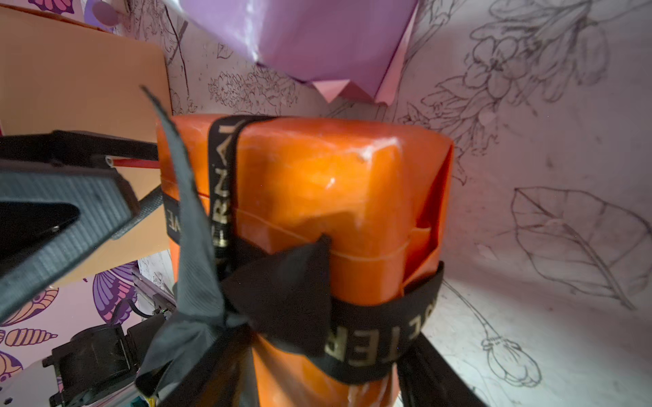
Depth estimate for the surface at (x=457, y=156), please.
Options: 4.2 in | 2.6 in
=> 4.2 in
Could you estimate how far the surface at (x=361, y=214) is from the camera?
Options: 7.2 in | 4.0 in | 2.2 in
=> 2.2 in
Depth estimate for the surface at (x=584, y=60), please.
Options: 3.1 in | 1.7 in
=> 3.1 in
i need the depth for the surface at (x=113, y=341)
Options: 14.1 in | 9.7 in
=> 14.1 in
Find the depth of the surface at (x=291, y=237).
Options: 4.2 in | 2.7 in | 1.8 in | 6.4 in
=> 2.7 in
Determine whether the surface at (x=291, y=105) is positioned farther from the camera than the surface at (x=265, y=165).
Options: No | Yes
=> Yes
